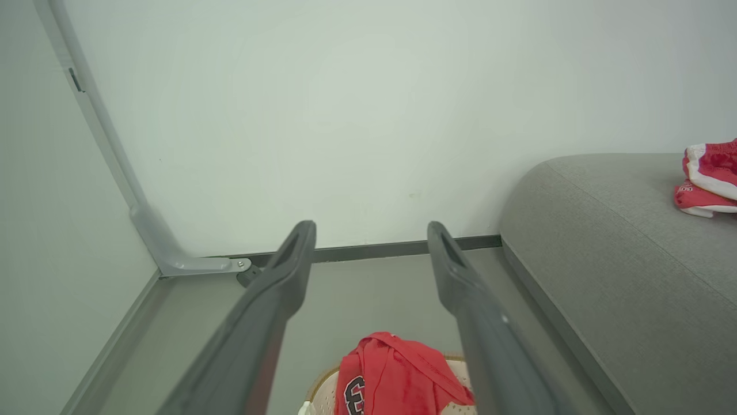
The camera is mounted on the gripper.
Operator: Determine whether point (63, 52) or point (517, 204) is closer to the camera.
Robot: Point (63, 52)
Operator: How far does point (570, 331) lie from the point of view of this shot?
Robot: 21.2in
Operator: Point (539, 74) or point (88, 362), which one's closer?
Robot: Point (88, 362)
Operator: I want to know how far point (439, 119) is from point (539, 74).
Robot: 9.1in
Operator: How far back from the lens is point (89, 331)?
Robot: 18.3in
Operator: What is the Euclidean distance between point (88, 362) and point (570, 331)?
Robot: 35.1in
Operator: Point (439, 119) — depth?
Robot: 24.4in
